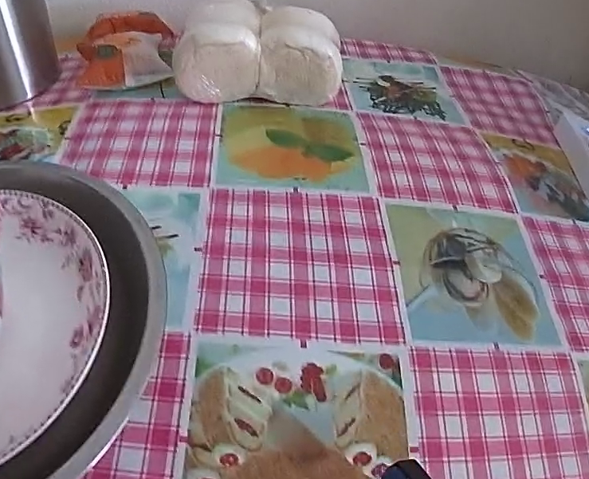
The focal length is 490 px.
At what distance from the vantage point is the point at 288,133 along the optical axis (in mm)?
401

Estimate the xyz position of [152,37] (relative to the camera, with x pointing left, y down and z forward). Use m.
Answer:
(0.136, -0.217, 0.471)

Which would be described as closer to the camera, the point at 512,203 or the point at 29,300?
the point at 29,300

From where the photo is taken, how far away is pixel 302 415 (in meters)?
0.236

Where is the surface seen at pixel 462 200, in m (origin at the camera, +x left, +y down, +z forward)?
(-0.134, -0.034, 0.373)

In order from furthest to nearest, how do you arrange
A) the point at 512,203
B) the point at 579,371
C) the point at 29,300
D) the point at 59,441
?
the point at 512,203
the point at 579,371
the point at 29,300
the point at 59,441

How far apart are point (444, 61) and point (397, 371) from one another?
42.9cm

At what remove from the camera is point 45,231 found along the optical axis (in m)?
0.244

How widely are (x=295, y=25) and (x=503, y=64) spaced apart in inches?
14.96

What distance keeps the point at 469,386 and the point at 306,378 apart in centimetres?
9.7

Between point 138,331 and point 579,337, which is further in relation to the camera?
point 579,337

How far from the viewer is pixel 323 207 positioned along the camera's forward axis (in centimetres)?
34.8

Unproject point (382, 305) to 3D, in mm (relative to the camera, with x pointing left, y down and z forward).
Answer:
(-54, 38, 293)

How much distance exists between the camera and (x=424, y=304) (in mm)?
298

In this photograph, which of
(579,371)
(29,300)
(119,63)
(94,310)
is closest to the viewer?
(94,310)

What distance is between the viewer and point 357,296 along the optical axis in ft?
0.971

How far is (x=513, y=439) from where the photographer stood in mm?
241

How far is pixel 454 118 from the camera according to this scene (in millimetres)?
469

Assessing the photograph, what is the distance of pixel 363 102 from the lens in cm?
46.6

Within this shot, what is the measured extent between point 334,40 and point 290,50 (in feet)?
0.212

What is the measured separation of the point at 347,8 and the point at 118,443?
1.852ft

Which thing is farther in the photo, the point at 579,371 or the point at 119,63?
the point at 119,63

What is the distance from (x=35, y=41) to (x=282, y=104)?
0.253m
